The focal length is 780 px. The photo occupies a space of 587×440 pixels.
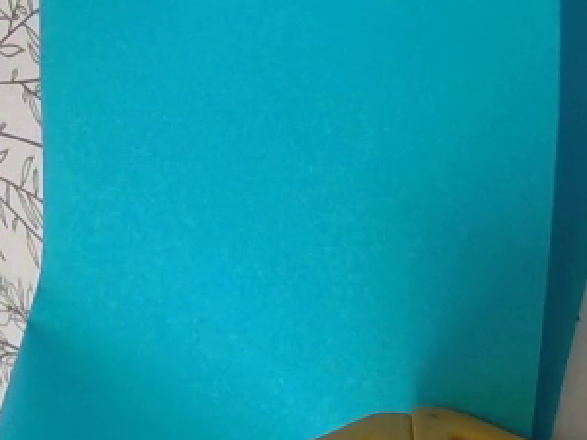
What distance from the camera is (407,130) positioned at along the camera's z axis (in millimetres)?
84

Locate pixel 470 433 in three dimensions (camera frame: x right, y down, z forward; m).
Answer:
(0.019, 0.023, 0.083)

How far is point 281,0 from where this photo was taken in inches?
3.67

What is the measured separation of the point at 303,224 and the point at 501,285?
0.03 meters

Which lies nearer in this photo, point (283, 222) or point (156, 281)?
point (283, 222)

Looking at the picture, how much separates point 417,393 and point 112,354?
64 mm

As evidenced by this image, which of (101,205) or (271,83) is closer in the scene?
(271,83)

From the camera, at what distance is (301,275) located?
0.10 m

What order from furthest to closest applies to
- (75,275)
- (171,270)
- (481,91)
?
1. (75,275)
2. (171,270)
3. (481,91)

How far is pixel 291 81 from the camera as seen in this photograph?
95mm

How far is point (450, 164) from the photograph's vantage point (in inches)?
3.20

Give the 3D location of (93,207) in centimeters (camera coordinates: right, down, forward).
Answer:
(-3.2, -0.2, 13.3)

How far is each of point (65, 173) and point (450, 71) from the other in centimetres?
8.0

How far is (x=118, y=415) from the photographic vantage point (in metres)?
0.14

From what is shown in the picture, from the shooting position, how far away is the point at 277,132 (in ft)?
0.32

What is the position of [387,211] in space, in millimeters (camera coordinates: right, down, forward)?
(11, -1, 89)

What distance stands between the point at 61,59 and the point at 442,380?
0.08 metres

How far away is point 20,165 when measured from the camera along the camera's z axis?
0.15m

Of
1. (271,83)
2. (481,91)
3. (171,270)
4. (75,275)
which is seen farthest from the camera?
(75,275)

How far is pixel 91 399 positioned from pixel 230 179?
60mm

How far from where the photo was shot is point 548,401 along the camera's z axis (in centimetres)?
8.1

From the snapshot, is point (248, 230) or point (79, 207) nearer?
point (248, 230)

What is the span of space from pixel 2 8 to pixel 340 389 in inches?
3.63
